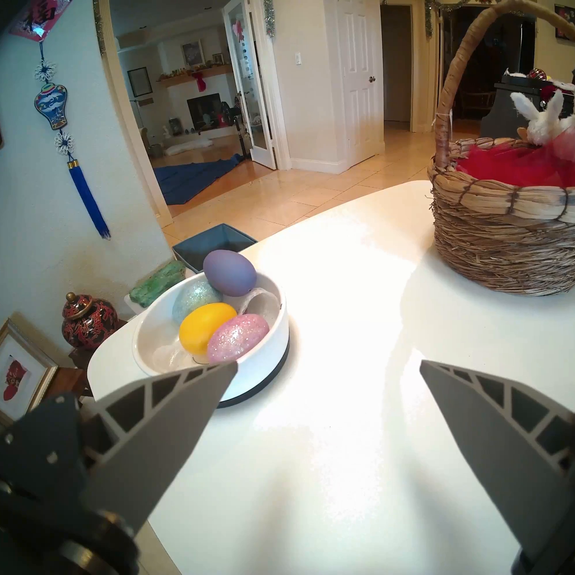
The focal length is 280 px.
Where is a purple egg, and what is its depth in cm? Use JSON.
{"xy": [241, 332], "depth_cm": 21.9}
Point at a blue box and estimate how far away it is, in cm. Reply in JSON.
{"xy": [223, 236], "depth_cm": 159.9}
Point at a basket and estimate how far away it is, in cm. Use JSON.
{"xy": [517, 240], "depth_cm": 24.8}
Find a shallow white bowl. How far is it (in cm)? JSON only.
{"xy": [159, 354], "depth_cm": 24.5}
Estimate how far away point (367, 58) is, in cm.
287.2
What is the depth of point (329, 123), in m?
2.84
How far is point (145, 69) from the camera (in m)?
4.33
